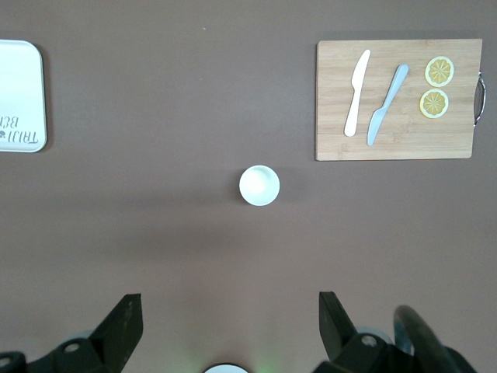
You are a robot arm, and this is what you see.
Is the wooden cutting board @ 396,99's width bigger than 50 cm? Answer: no
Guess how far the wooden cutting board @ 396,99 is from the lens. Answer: The wooden cutting board @ 396,99 sits about 0.616 m away.
